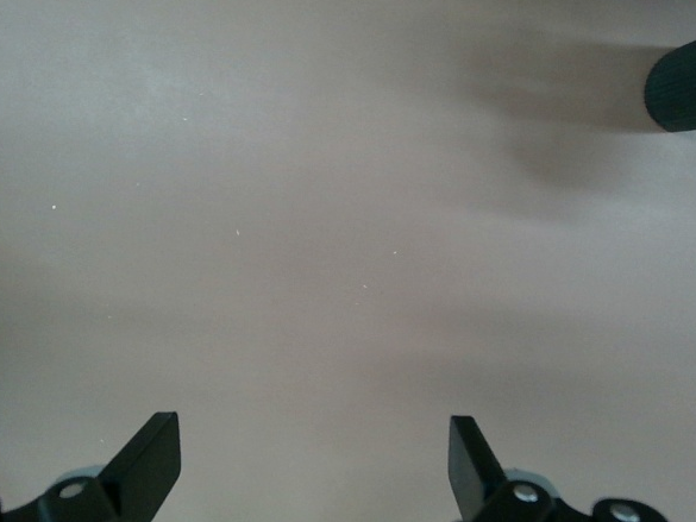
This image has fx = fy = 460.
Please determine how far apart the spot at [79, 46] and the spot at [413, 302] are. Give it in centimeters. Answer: ~49.1 cm
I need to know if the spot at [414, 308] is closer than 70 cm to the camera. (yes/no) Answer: yes
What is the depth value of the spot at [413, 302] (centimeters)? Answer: ~57.5 cm
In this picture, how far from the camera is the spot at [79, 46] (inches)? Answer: ~20.4 in
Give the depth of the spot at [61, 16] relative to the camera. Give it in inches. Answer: ~20.2 in
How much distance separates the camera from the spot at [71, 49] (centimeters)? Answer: ~51.9 cm
